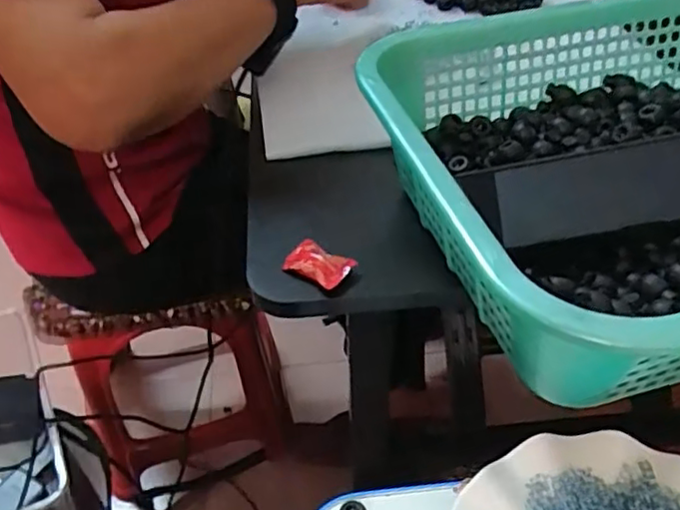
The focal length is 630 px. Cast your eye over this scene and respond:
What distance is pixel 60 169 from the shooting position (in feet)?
2.06

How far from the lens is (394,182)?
517 mm

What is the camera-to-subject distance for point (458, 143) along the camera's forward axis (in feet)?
1.55

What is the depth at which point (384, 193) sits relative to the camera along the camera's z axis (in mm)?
509

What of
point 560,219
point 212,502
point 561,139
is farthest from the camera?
point 212,502

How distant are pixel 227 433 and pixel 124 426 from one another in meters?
0.17

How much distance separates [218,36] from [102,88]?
0.11 metres

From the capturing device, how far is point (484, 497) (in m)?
0.39

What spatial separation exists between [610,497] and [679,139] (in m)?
0.23

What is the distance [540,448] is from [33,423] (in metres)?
0.68

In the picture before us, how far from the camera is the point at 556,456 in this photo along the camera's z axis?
0.41 metres

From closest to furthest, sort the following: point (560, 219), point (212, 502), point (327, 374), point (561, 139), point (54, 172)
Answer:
point (560, 219)
point (561, 139)
point (54, 172)
point (212, 502)
point (327, 374)

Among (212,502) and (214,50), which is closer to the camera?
(214,50)

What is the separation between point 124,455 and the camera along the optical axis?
1039mm

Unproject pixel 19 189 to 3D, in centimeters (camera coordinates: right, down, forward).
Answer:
(-33.3, -6.8, 64.9)

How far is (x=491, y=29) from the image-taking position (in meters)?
0.47

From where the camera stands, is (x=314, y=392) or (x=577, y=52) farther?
(x=314, y=392)

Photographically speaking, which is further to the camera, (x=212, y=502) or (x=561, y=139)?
(x=212, y=502)

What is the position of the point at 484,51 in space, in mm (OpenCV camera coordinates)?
(106, -150, 472)

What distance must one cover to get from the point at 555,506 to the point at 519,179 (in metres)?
0.20

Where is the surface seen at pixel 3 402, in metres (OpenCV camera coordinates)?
(-0.441, 0.194, 0.812)

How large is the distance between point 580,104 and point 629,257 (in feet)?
0.47

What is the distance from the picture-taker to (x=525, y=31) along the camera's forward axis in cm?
47.5
